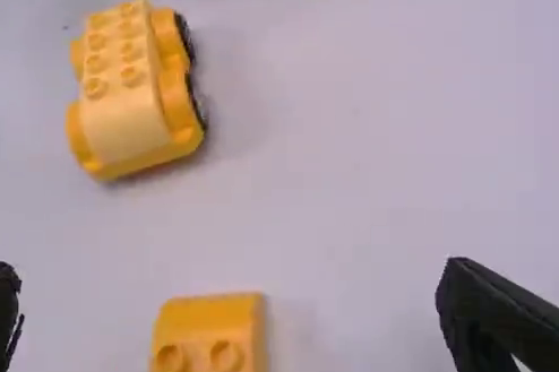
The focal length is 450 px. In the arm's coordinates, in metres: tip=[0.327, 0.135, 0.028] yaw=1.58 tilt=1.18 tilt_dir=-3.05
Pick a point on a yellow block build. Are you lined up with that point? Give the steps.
Yellow block build: at (137, 118)
Going straight down, the gripper lands at: (275, 360)
Offset right in the image ≈ -0.044 m
Offset up in the image ≈ 0.084 m
Image right, in the arm's axes = (cos(yaw), sin(yaw)) = (cos(1.58), sin(1.58)) = (-0.009, 1.000)
Image up, in the arm's axes = (-sin(yaw), cos(yaw)) = (-1.000, -0.009)
Move = offset right × image right + offset up × image up = -0.044 × (-0.009, 1.000) + 0.084 × (-1.000, -0.009) = (-0.084, -0.045) m
New position = tip + move = (0.327, 0.135) + (-0.084, -0.045) = (0.243, 0.090) m
Distance to move = √((-0.084)² + (-0.045)²) = 0.095 m
Lined up (within 0.02 m)? 0.095 ≥ 0.02, so no
